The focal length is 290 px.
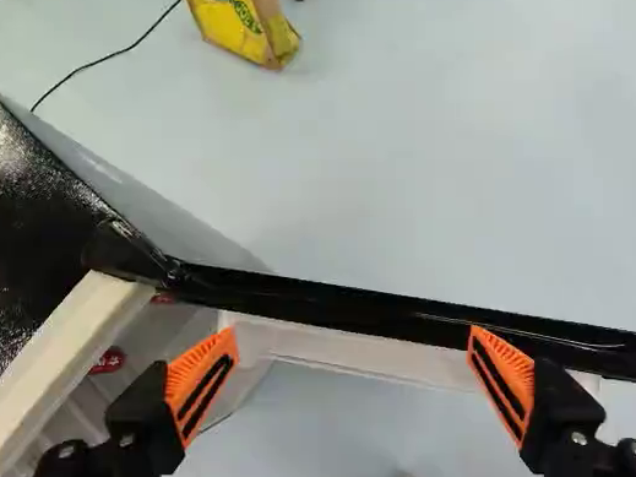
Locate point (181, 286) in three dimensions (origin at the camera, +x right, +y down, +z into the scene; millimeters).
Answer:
(-125, 45, 284)

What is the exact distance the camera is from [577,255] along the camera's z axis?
946mm

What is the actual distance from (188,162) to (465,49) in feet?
4.230

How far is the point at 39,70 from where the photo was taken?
1.661 meters

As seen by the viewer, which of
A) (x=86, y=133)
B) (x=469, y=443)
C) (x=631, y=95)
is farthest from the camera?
(x=86, y=133)

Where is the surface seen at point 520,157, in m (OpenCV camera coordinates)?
(0.789, -0.316, 1.094)

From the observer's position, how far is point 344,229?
113.1cm

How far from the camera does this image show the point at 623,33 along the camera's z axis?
1173 mm

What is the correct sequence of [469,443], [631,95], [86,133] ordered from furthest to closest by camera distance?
1. [86,133]
2. [631,95]
3. [469,443]

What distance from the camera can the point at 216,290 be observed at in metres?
0.281

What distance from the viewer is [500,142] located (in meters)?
1.126

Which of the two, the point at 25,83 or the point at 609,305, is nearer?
the point at 609,305

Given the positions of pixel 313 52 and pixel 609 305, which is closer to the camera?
pixel 609 305

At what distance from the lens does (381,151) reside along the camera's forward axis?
47.53 inches

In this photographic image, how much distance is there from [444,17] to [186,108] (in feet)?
4.012

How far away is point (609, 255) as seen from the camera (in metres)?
0.925

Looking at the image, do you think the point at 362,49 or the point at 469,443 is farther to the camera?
the point at 362,49

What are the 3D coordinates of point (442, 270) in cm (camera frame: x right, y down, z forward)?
(45.8, 11.6, 102.0)

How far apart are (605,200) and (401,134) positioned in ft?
2.652

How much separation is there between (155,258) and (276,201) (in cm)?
95.5

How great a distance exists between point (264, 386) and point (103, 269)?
2.784 feet

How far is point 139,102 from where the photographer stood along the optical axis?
4.966ft

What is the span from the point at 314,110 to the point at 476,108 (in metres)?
0.671
